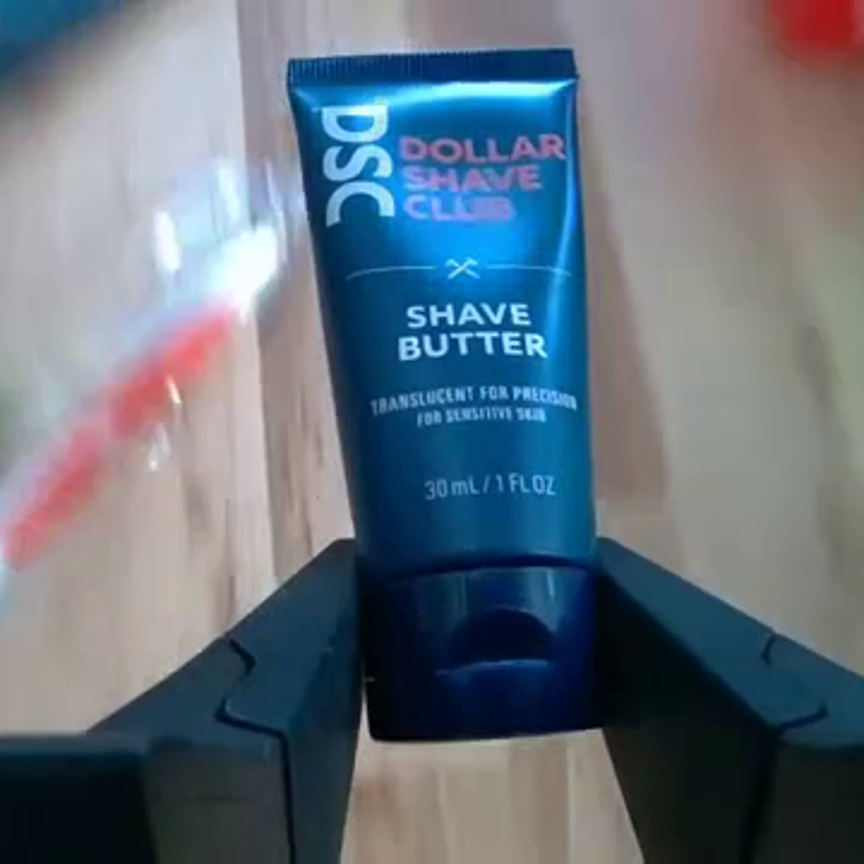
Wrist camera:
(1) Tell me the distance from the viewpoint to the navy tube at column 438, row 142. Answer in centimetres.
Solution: ~9.8 centimetres.
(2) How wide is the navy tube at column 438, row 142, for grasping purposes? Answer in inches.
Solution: ~1.2 inches.
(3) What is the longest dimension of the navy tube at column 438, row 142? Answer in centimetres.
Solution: ~8.2 centimetres.
